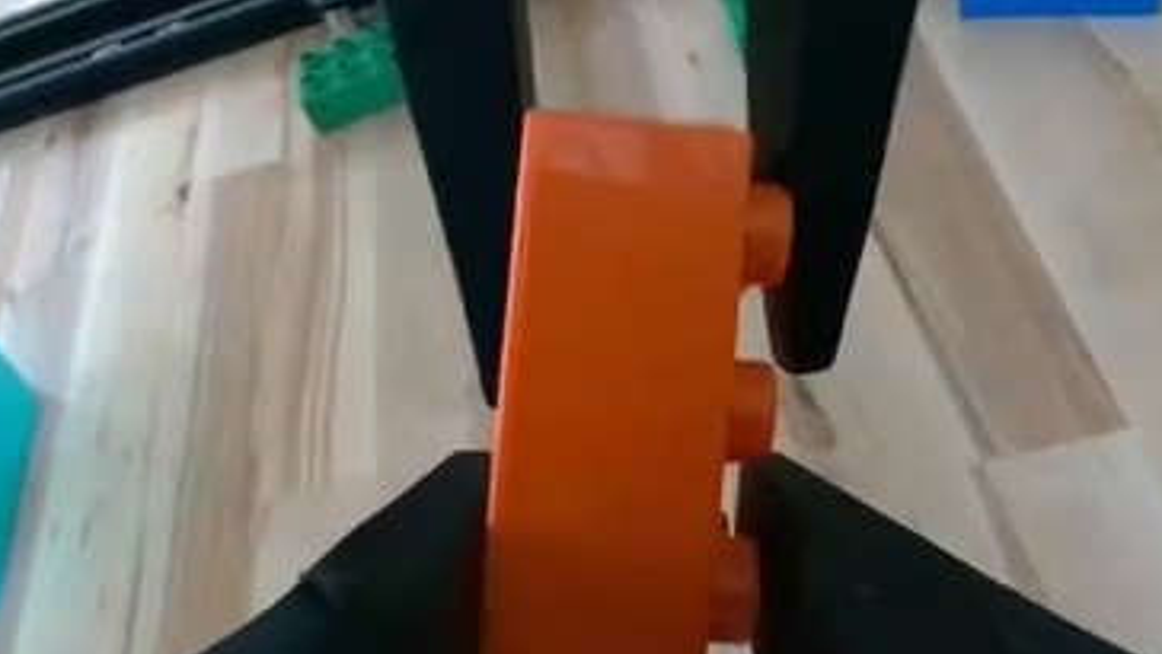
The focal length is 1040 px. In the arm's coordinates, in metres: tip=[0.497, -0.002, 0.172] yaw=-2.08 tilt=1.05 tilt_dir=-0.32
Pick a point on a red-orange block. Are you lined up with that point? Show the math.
Red-orange block: pixel (633, 406)
Going straight down, the gripper lands at: (633, 505)
Offset right in the picture: about 0.006 m
Offset up in the picture: about -0.004 m
Picture right, in the arm's axes = (cos(yaw), sin(yaw)) = (cos(-2.08), sin(-2.08)) = (-0.487, -0.873)
Picture up, in the arm's axes = (-sin(yaw), cos(yaw)) = (0.873, -0.487)
Move = offset right * picture right + offset up * picture up = 0.006 * (-0.487, -0.873) + (-0.004) * (0.873, -0.487) = (-0.006, -0.003) m
New position = tip + move = (0.497, -0.002) + (-0.006, -0.003) = (0.491, -0.005) m
Distance to move = sqrt((-0.006)^2 + (-0.003)^2) = 0.007 m
Lined up (within 0.02 m)? 0.007 < 0.02, so yes
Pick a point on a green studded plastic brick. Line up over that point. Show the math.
Green studded plastic brick: pixel (349, 78)
Going straight down, the gripper lands at: (633, 505)
Offset right in the picture: about -0.142 m
Offset up in the picture: about 0.300 m
Picture right, in the arm's axes = (cos(yaw), sin(yaw)) = (cos(-2.08), sin(-2.08)) = (-0.487, -0.873)
Picture up, in the arm's axes = (-sin(yaw), cos(yaw)) = (0.873, -0.487)
Move = offset right * picture right + offset up * picture up = -0.142 * (-0.487, -0.873) + 0.300 * (0.873, -0.487) = (0.331, -0.022) m
New position = tip + move = (0.497, -0.002) + (0.331, -0.022) = (0.828, -0.024) m
Distance to move = sqrt(0.331^2 + (-0.022)^2) = 0.332 m
Lined up before the move (within 0.02 m)? 0.332 >= 0.02, so no
